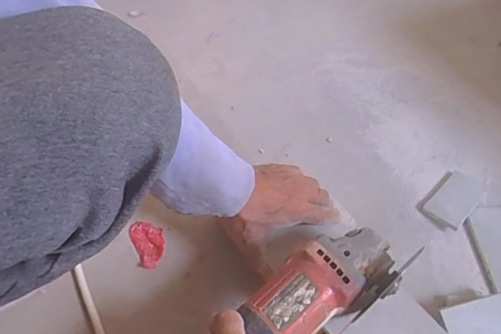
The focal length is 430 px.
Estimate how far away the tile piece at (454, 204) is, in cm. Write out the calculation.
Edges: (470, 177), (434, 221)
Physical span ≈ 8.2 cm
Span in pixels = √((470 - 434)² + (221 - 177)²) = 57 px
Depth = focal length × physical span / span in pixels = 430 × 8.2 / 57 = 61.9 cm
